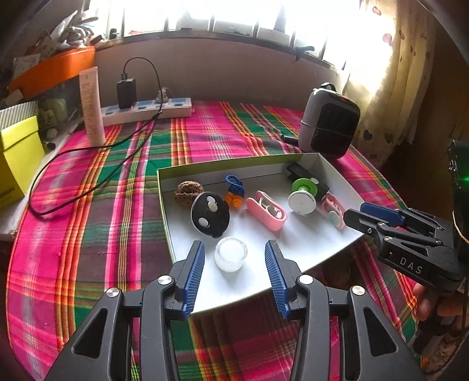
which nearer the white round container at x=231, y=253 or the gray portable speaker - the white round container
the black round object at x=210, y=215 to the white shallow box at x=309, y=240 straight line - 113 millimetres
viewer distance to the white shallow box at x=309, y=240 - 188 millimetres
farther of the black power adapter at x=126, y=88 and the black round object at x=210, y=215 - the black power adapter
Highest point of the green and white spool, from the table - 35 millimetres
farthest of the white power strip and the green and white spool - the white power strip
